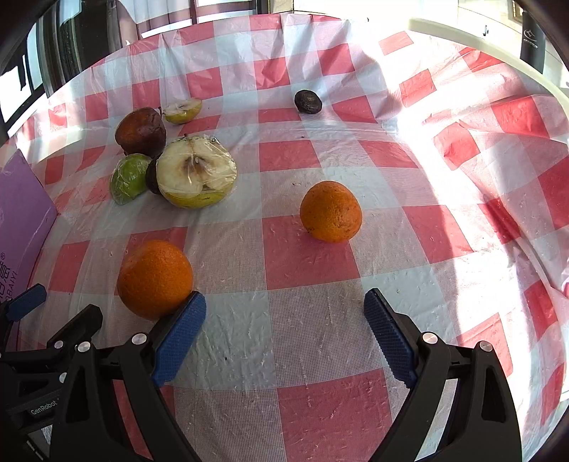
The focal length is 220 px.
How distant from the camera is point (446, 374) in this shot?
0.046 meters

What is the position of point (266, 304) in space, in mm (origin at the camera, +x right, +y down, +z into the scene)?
(-11, 38, 120)

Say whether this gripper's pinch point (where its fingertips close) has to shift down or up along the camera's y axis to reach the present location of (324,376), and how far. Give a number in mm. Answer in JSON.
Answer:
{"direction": "down", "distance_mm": 35}

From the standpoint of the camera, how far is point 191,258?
0.451ft

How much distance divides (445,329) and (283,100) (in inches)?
14.05

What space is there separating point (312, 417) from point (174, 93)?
43.1cm

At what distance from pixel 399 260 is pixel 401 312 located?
37mm

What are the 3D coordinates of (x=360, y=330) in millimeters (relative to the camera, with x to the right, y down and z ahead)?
(41, 52, 108)

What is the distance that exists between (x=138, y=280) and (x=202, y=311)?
0.038m

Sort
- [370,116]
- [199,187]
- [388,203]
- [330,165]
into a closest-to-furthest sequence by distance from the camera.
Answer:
[199,187], [388,203], [330,165], [370,116]

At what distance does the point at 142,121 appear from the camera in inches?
6.82

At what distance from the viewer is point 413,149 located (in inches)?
8.92

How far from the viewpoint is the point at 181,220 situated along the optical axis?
0.158 meters

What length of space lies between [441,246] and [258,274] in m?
0.139

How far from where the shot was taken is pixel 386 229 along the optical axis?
0.150 meters

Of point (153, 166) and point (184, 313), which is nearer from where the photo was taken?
point (184, 313)

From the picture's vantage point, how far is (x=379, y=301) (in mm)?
95

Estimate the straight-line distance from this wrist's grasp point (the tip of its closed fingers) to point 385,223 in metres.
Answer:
0.091

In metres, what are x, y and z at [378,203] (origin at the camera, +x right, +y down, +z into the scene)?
(0.076, -0.027, 0.167)

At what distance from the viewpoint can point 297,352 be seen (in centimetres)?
10.3

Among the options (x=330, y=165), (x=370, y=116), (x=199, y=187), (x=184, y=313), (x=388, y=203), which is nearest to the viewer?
(x=184, y=313)

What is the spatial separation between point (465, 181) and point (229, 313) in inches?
11.00

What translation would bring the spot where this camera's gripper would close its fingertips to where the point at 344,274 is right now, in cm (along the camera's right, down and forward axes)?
(3.5, -1.3, 0.1)

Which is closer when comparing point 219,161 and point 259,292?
point 259,292

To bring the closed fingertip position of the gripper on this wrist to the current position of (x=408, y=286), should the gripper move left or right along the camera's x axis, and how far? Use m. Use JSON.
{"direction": "right", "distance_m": 0.077}

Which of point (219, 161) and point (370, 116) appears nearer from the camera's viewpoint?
point (219, 161)

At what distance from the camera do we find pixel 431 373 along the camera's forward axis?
4.8cm
